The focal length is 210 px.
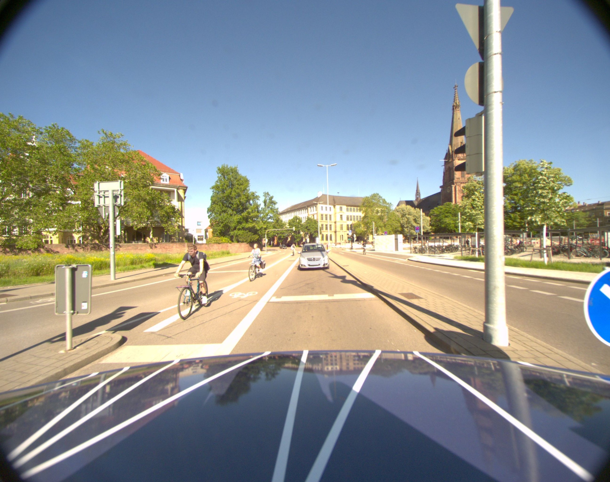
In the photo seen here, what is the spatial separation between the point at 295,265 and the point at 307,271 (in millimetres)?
4297

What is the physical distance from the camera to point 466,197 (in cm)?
6080

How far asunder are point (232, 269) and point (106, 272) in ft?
24.5

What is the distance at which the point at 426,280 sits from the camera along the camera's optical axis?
878 centimetres

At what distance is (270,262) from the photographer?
2093cm

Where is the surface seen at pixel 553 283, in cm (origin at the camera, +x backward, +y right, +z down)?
(-814, 941, 153)

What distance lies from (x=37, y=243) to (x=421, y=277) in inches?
1733

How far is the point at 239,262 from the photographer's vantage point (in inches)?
922

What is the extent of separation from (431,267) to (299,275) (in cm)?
855

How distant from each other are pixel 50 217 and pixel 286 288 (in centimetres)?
4146

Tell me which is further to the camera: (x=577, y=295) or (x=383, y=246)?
(x=383, y=246)

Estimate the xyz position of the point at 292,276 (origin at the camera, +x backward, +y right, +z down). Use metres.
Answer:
(-11.39, -0.71, 1.74)

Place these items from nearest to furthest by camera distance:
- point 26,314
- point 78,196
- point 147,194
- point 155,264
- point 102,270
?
1. point 26,314
2. point 102,270
3. point 155,264
4. point 78,196
5. point 147,194

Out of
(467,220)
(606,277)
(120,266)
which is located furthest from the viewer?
(467,220)

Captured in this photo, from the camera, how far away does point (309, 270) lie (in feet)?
46.1

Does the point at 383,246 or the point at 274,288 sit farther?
the point at 383,246

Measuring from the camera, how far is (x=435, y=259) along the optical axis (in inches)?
766

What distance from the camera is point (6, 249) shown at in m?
27.6

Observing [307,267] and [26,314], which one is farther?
[307,267]

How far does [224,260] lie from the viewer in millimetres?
25109

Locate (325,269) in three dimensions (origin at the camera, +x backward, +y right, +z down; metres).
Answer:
(-13.51, 1.20, 1.63)

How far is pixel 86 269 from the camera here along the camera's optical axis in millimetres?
13192

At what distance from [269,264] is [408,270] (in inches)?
432
